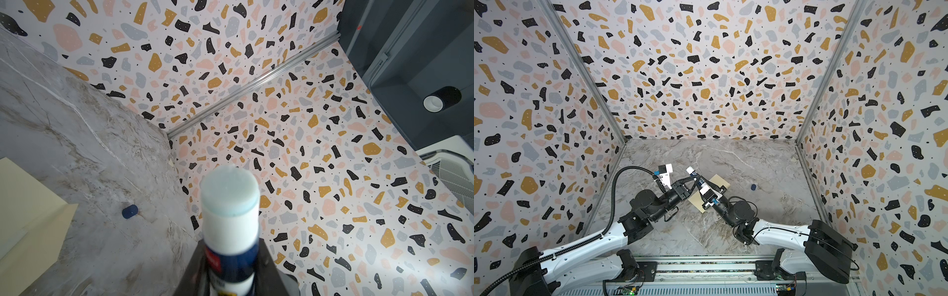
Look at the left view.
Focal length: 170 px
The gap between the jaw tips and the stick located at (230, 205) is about 5.1 cm.
